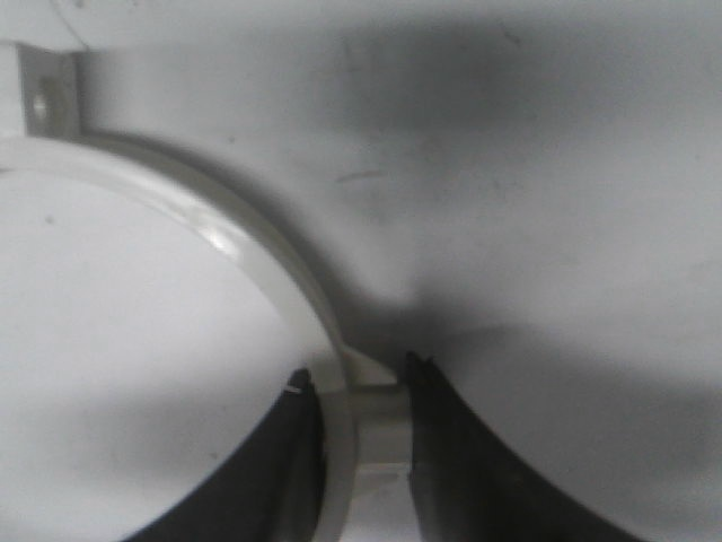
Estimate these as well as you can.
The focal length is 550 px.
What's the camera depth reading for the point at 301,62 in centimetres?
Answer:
Roughly 11.1 cm
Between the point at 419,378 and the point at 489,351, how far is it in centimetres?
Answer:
Roughly 2.6 cm
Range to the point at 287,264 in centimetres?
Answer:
Roughly 10.4 cm
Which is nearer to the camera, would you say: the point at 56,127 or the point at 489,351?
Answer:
The point at 56,127
